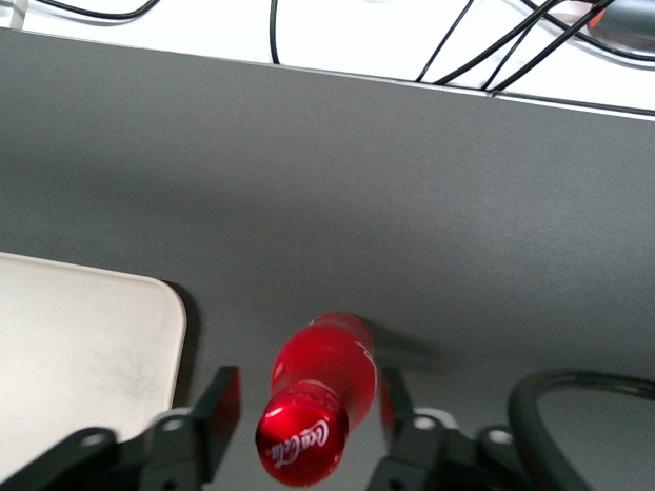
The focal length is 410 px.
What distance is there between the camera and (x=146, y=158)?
1.066ft

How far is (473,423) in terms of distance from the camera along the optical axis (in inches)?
11.57

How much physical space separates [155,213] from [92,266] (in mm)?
66

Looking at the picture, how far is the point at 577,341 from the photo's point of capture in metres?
0.29

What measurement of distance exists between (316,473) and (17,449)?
1.035ft

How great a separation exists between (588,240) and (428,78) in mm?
176

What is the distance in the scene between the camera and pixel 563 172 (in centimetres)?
30.4

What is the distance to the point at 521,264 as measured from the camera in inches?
11.85

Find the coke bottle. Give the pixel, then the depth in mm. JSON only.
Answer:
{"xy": [319, 388], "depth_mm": 132}

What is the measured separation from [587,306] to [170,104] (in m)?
0.36

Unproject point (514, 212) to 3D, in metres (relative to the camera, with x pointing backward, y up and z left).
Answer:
(-0.304, 0.025, -0.141)

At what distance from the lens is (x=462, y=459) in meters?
0.10

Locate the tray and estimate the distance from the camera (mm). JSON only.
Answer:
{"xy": [145, 309], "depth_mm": 315}

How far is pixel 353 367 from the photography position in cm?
17.3

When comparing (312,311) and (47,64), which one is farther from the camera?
(47,64)

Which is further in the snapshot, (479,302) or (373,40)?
(373,40)

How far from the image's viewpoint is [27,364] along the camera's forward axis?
1.039 feet

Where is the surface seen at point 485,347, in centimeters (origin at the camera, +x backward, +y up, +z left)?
(-29.8, -7.5, -11.7)
